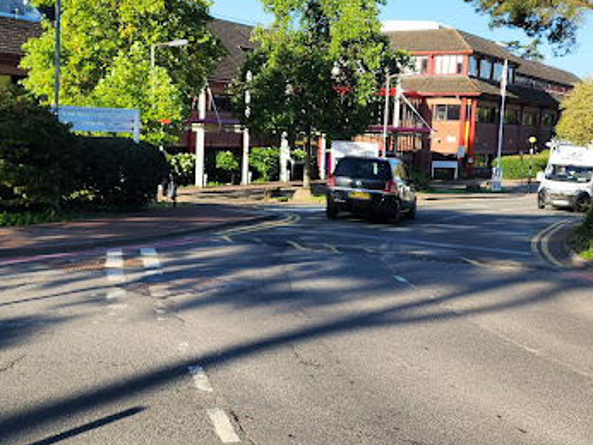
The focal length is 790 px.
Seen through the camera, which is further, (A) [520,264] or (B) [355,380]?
(A) [520,264]

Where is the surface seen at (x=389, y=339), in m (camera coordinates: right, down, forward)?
(0.95, 1.21, 8.36)

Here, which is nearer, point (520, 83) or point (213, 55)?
point (213, 55)

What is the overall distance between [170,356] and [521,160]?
64610mm

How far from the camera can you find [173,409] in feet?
18.8

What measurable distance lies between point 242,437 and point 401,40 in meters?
66.2

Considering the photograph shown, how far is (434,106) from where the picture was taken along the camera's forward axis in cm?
6507

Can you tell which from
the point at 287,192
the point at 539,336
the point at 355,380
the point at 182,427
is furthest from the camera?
the point at 287,192

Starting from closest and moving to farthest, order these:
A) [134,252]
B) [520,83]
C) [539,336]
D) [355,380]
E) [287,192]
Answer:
[355,380]
[539,336]
[134,252]
[287,192]
[520,83]

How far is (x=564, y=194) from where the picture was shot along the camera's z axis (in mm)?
33093

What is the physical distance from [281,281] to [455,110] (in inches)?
2180

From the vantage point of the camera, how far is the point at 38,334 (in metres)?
7.75

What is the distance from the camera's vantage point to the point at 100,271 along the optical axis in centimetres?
1192

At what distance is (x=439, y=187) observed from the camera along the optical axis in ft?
171

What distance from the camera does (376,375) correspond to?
697 centimetres

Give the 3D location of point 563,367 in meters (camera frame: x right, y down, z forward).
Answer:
(2.48, 1.35, 7.74)

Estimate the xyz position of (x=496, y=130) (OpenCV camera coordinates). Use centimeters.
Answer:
(1727, -806, 7045)

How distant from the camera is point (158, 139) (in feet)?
95.8

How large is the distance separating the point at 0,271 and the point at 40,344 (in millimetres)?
4793

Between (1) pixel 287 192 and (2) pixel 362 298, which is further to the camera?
(1) pixel 287 192

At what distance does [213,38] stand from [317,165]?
73.9ft

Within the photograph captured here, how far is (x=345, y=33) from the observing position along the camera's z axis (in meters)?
33.8

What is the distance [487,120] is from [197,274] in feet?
197
